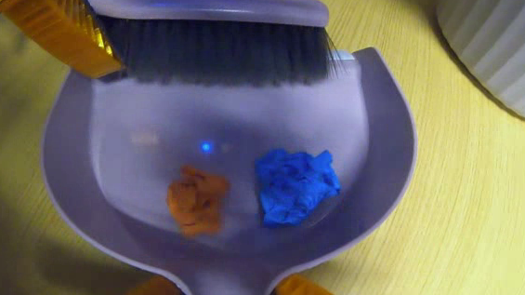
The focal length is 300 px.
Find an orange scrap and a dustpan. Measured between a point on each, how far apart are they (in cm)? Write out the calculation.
Orange scrap: at (198, 199), depth ~ 14.4 cm
Dustpan: at (67, 168), depth ~ 13.9 cm
Difference in the image plane ~ 7.1 cm
Depth difference = 14.4 - 13.9 = 0.5 cm
Total distance = sqrt(difference in the image plane**2 + depth difference**2) = sqrt(7.1**2 + 0.5**2) = 7.1 cm
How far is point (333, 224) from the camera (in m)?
0.13
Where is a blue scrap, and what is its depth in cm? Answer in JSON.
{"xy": [295, 182], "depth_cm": 14.0}
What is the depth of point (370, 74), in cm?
15.3
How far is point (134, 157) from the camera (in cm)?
15.8
